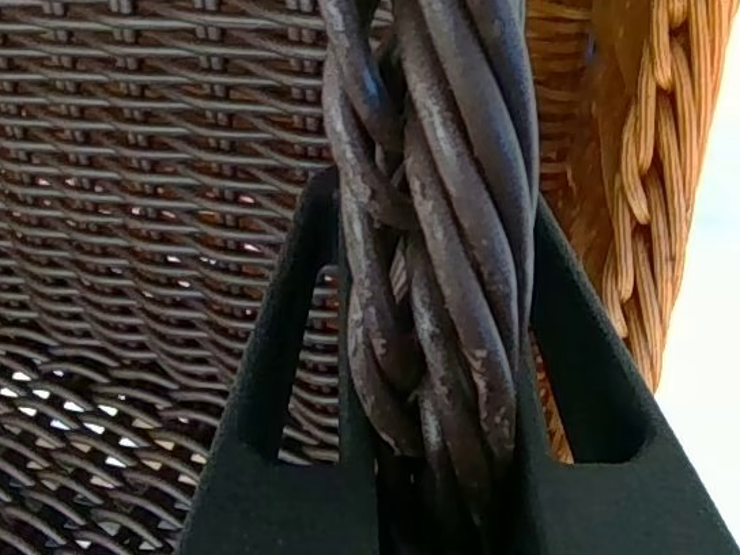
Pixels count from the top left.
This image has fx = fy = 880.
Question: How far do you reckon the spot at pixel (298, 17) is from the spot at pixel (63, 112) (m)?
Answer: 0.069 m

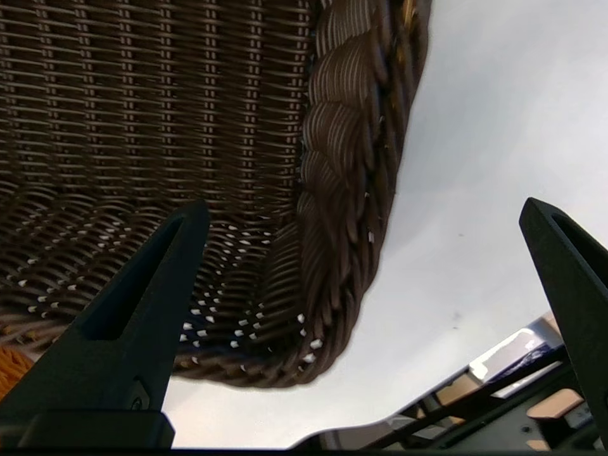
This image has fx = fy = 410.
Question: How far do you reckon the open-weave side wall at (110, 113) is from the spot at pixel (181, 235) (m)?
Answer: 0.127 m

